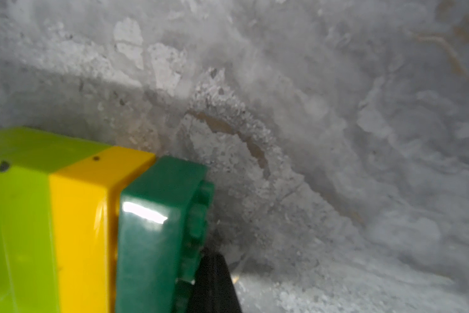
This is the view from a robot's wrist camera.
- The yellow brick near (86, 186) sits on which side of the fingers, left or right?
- Left.
